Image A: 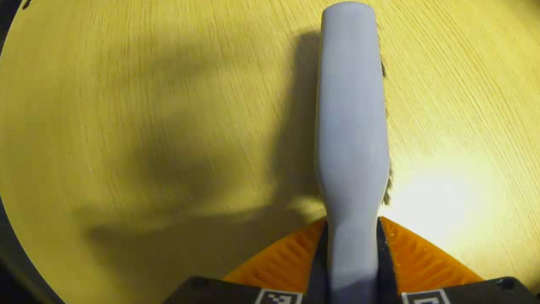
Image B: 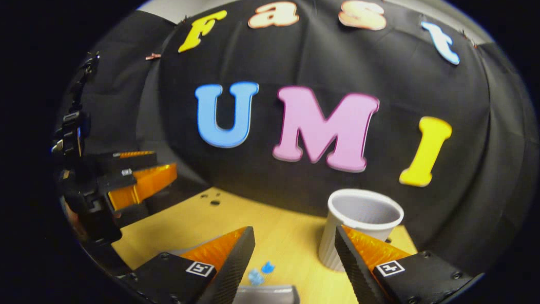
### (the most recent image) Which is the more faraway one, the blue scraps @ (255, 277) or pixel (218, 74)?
Pixel (218, 74)

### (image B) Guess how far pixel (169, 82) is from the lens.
Roughly 0.564 m

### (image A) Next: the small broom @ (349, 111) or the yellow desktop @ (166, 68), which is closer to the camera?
The small broom

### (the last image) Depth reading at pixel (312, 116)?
Roughly 0.477 m

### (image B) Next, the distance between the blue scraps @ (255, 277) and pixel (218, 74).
Roughly 0.784 m

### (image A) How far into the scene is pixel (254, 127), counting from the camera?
Roughly 0.184 m

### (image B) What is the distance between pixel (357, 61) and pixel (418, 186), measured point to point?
Roughly 0.539 m

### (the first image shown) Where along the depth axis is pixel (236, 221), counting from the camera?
Roughly 0.179 m

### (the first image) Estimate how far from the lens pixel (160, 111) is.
Roughly 0.195 m

